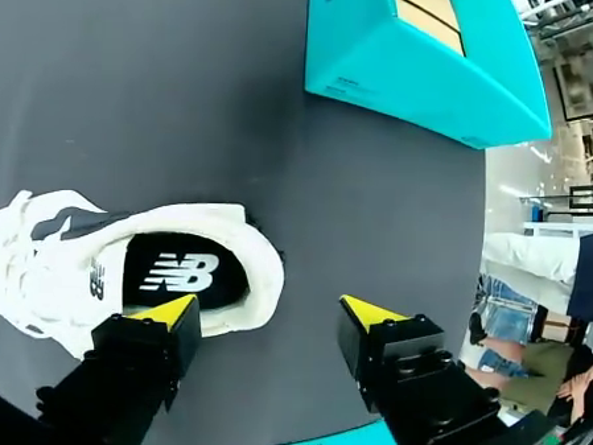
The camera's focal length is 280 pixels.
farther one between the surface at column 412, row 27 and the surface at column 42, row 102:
the surface at column 42, row 102
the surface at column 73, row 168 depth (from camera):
18 centimetres
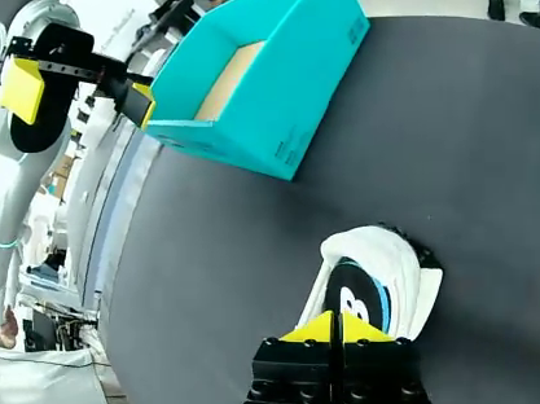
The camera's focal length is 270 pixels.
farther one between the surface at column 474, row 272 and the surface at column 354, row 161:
the surface at column 354, row 161
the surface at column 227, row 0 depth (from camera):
278 centimetres
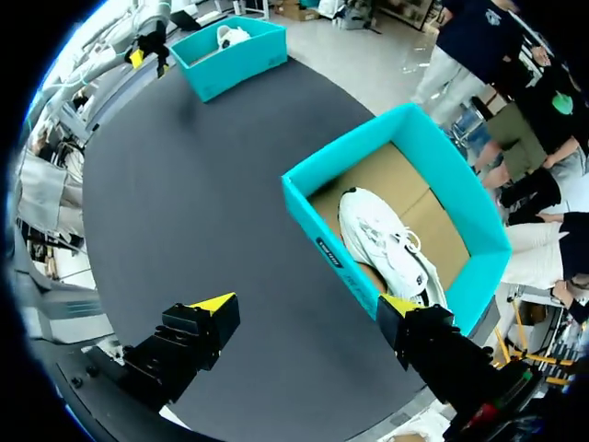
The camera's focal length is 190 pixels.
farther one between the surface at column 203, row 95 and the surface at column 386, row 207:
the surface at column 203, row 95
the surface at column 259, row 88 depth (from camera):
43 centimetres
